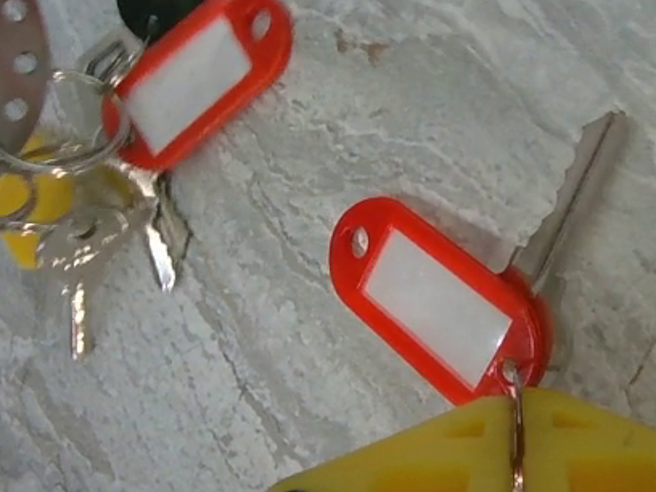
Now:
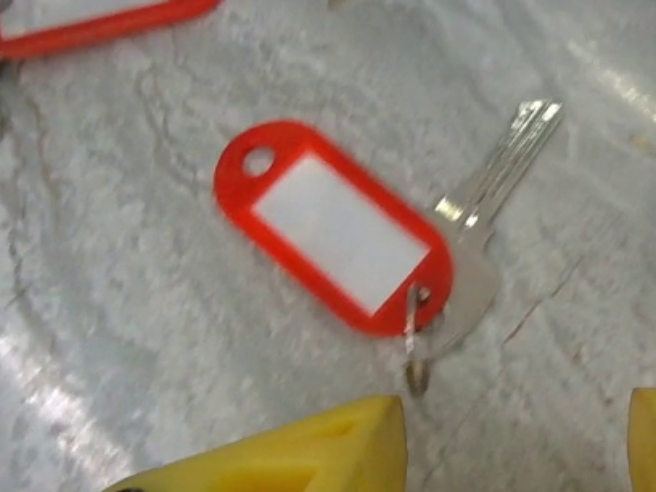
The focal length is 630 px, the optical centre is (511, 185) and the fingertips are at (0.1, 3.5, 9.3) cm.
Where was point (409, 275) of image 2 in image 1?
[500, 344]
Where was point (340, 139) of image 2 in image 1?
[421, 206]
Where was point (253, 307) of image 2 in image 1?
[401, 380]
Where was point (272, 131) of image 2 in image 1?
[362, 212]
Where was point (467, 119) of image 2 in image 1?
[537, 154]
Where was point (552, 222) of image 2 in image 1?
[652, 253]
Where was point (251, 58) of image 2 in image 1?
[324, 142]
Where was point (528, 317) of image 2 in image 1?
[647, 358]
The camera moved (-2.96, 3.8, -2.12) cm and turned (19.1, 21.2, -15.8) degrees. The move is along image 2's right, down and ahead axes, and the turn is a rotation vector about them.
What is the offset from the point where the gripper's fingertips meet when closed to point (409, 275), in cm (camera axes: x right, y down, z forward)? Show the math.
In image 1: (500, 344)
Lens distortion: small
Without the rotation = (500, 344) rotated by (-19.1, -21.2, 15.8) degrees = (139, 580)
Shift in y = 580 − 275 = 305 px
Pixels from centre = 580 − 185 = 395 px
Depth = (focal length × move down − pixels from centre × move ahead) ÷ shift = (630 × 3.8 − 395 × (-2.12)) ÷ 305 = (2394 − (-837.4)) ÷ 305 = 3231.4 ÷ 305 = 10.6 cm
Right of the camera = (x − centre x) × depth ÷ focal length = (409 − 511) × 10.6 ÷ 630 = -1.7 cm
Down from the camera = (y − centre y) × depth ÷ focal length = (275 − 185) × 10.6 ÷ 630 = 1.5 cm
Offset = (right, down, depth) − fingertips = (-1.7, 1.5, 10.6) − (0.1, 3.5, 9.3) = (-1.8, -2.0, 1.3) cm
Is that point where the fingertips would close? no
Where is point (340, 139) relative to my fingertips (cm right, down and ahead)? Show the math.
In image 1: (421, 206)
Lens distortion: small
Without the rotation = (421, 206) rotated by (-19.1, -21.2, 15.8) degrees = (106, 377)
Shift in y = 377 − 139 = 238 px
Pixels from centre = 377 − 185 = 192 px
Depth = (focal length × move down − pixels from centre × move ahead) ÷ shift = (630 × 3.8 − 192 × (-2.12)) ÷ 238 = (2394 − (-407.04)) ÷ 238 = 2801.04 ÷ 238 = 11.8 cm
Right of the camera = (x − centre x) × depth ÷ focal length = (340 − 511) × 11.8 ÷ 630 = -3.2 cm
Down from the camera = (y − centre y) × depth ÷ focal length = (139 − 185) × 11.8 ÷ 630 = -0.9 cm
Offset = (right, down, depth) − fingertips = (-3.2, -0.9, 11.8) − (0.1, 3.5, 9.3) = (-3.3, -4.4, 2.5) cm
Is that point where the fingertips would close? no
